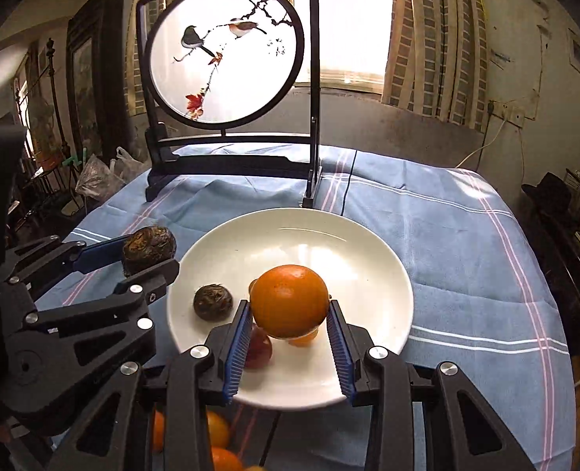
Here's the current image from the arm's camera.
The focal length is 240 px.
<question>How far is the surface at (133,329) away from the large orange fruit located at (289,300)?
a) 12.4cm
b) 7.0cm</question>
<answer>b) 7.0cm</answer>
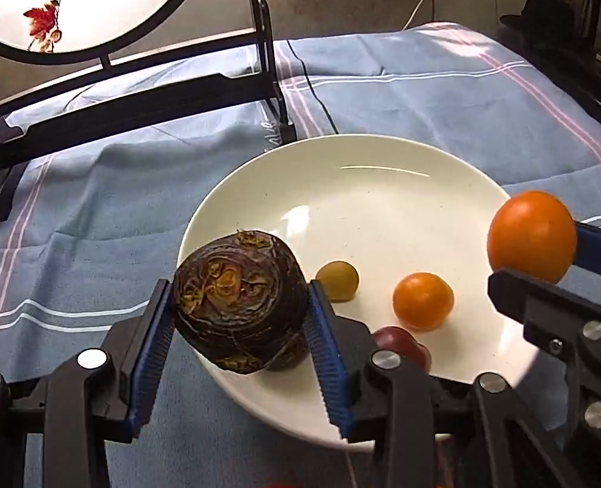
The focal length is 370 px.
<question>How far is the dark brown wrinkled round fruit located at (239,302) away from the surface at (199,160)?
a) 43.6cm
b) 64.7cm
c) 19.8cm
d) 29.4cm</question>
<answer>d) 29.4cm</answer>
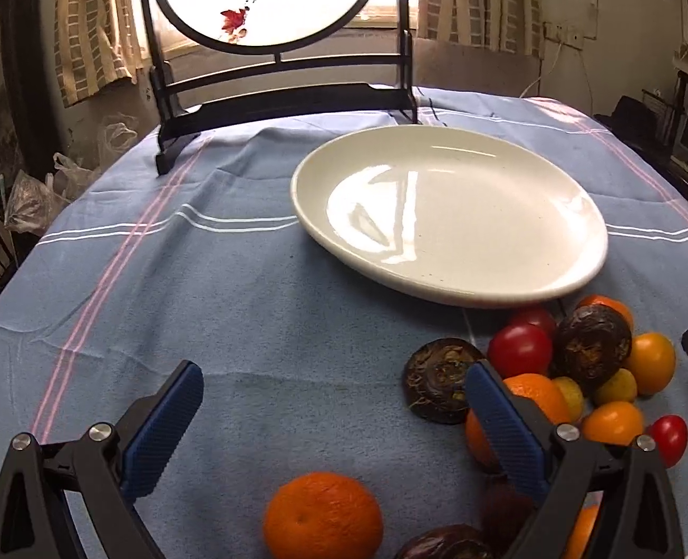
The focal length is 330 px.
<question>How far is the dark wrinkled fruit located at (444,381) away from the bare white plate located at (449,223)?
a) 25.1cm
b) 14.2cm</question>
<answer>b) 14.2cm</answer>
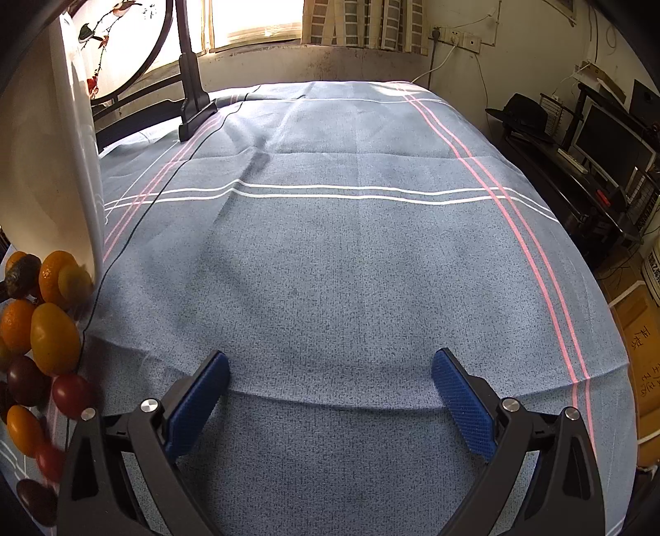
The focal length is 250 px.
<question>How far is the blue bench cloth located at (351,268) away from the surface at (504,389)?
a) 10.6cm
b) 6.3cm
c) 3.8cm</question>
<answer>a) 10.6cm</answer>
